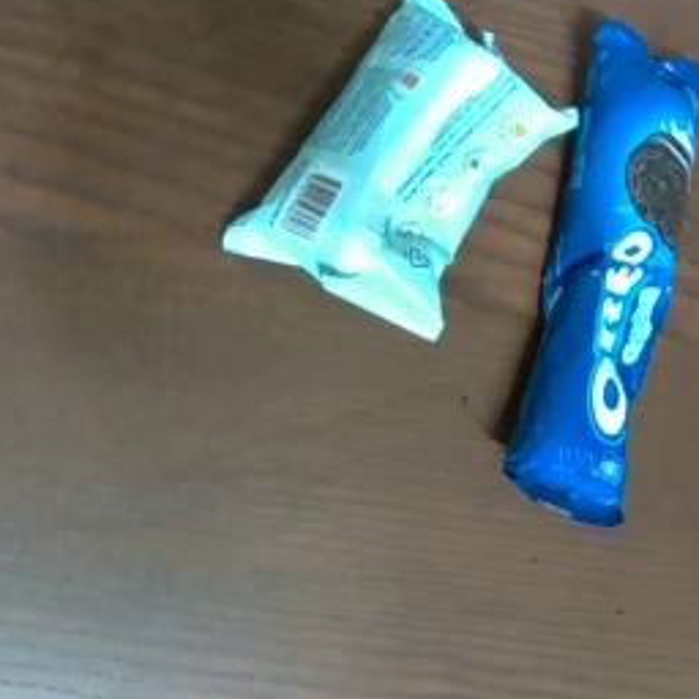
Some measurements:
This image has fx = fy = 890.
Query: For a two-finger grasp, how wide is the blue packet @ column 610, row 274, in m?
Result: 0.044
